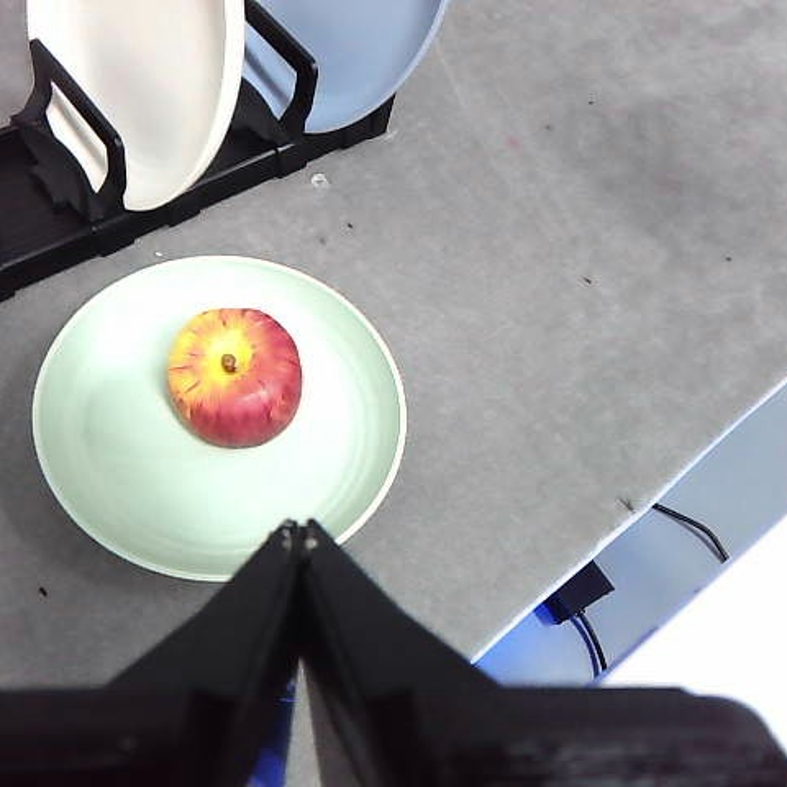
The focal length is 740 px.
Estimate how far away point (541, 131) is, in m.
0.58
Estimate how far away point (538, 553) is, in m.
0.41
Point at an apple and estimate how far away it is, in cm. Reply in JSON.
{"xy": [233, 368], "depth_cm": 37.0}
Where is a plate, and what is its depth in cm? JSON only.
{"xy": [182, 507], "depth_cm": 39.6}
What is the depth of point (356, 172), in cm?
53.6
